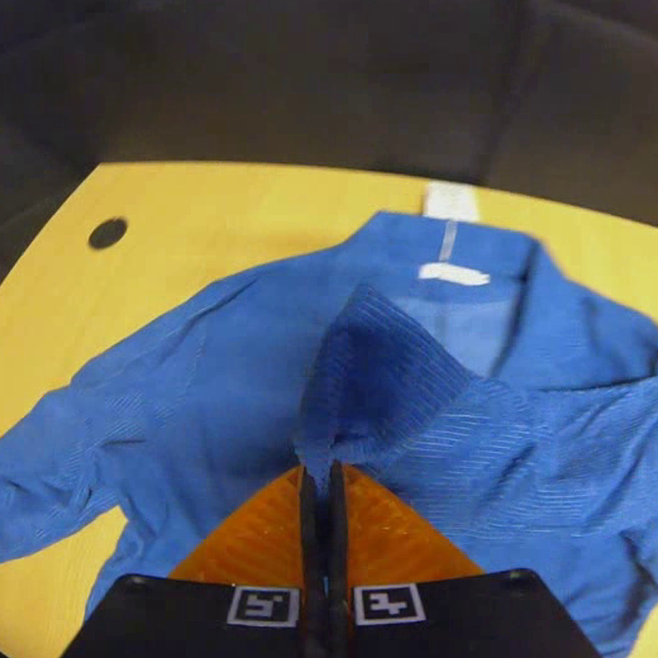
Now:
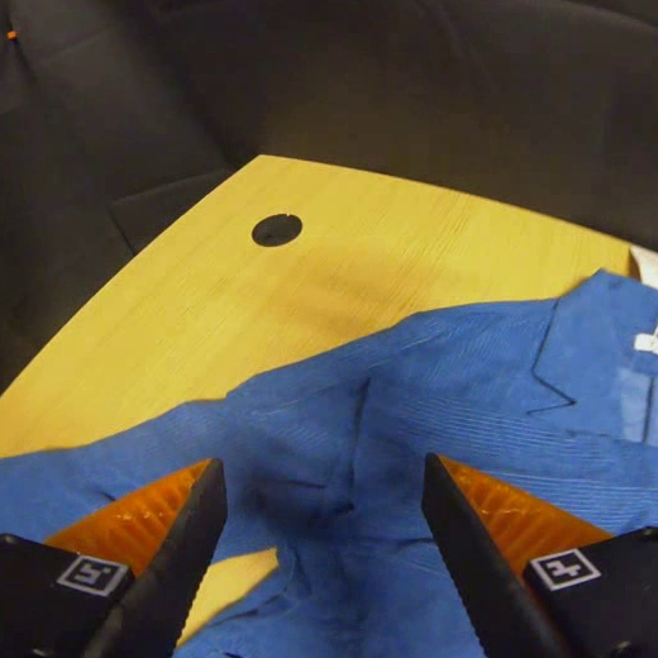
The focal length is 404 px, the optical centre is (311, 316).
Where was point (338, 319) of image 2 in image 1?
[152, 301]
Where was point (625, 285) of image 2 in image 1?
[404, 220]
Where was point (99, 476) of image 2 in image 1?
[3, 468]
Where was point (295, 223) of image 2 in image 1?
[122, 224]
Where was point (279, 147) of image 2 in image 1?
[113, 155]
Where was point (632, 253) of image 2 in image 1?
[427, 188]
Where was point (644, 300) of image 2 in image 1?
[426, 231]
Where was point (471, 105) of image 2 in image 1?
[241, 88]
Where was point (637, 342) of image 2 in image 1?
[422, 271]
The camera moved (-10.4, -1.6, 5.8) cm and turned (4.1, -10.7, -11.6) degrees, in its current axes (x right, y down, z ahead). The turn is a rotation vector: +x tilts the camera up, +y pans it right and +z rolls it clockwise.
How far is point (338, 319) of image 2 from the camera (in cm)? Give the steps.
In image 1: (152, 301)
Lens distortion: too large to triangulate
Depth ≈ 34.4 cm
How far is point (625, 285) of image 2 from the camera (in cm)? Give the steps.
In image 1: (404, 220)
Lens distortion: too large to triangulate
Depth ≈ 28.2 cm
